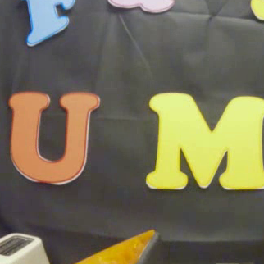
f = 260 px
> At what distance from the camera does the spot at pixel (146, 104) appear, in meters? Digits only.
0.746
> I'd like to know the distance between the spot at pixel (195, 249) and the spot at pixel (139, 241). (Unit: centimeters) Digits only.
63.1
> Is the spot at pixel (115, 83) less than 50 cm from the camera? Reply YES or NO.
NO
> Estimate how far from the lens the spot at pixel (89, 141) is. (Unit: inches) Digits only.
30.1
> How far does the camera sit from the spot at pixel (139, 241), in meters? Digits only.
0.137
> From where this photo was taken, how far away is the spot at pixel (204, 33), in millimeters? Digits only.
733
